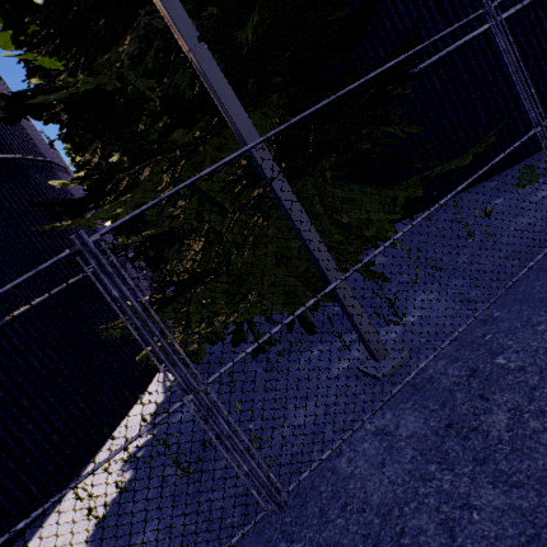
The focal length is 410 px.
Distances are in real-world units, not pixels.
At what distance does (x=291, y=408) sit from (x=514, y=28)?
29.0 feet

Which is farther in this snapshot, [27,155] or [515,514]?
[27,155]

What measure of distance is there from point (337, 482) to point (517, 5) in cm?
964

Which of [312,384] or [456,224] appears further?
[456,224]

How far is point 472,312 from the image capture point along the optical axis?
16.4ft

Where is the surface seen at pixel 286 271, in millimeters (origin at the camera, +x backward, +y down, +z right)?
(-6335, -45, 235)

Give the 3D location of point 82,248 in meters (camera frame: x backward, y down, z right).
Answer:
(-3.38, -0.21, -1.53)

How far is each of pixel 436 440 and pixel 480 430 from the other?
1.31 feet

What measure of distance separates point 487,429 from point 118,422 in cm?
737

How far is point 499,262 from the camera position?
5647mm

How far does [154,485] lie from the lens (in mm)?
5849

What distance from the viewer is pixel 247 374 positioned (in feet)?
23.9

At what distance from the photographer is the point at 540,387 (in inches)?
145

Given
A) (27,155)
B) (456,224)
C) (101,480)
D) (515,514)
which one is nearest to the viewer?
(515,514)

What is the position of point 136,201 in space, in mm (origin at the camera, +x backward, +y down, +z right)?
(-6446, -1139, -2102)

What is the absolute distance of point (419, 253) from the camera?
7593 mm

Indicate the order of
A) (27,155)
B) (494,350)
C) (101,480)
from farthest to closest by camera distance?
(27,155) > (101,480) > (494,350)

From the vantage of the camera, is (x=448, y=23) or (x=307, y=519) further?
(x=448, y=23)

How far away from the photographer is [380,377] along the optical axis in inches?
191

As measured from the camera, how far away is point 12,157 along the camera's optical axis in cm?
958

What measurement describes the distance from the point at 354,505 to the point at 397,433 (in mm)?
794

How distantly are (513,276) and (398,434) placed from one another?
2.70 m

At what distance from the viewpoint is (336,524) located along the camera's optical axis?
3572 millimetres
